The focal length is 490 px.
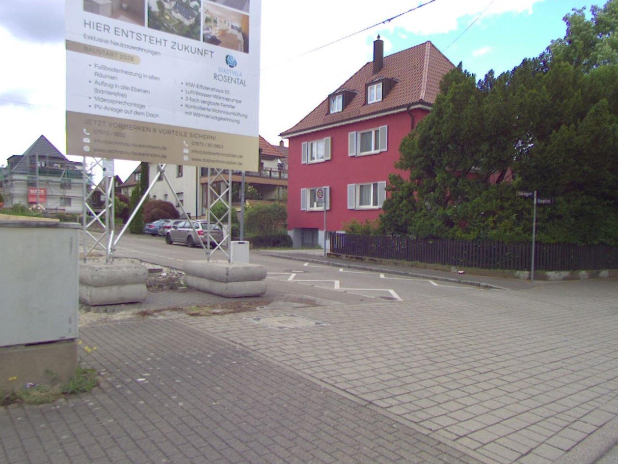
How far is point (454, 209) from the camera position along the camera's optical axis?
17.1 metres

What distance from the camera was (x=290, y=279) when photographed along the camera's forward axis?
13.5 meters

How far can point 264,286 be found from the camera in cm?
1149

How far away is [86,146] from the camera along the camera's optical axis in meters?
8.31

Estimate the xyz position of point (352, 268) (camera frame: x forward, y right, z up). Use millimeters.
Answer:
(17639, 1540, -1271)

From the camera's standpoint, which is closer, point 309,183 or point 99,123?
point 99,123

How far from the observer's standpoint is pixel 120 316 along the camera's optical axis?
279 inches

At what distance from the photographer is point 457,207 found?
1720 cm

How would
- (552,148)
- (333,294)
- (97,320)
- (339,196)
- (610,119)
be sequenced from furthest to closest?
(339,196)
(552,148)
(610,119)
(333,294)
(97,320)

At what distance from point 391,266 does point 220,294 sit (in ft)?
30.3

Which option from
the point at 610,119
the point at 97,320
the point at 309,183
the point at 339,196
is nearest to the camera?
the point at 97,320

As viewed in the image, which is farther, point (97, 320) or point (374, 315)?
point (374, 315)

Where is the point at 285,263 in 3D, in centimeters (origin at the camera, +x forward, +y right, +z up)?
(1821, -91, -113)

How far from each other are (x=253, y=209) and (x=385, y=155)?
8572 millimetres

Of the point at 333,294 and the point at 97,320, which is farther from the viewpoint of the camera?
the point at 333,294

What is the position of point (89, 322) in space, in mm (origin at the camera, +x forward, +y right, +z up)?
(6513, -3036, -1205)

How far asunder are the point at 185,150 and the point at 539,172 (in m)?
11.1

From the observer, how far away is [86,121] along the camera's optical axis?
8.31 meters

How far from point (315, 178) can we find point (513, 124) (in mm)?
16086

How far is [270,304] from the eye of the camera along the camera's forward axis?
8.74m

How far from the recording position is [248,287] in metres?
9.79

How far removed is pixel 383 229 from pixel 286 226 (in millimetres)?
15658

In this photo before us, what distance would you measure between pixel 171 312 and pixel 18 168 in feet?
244
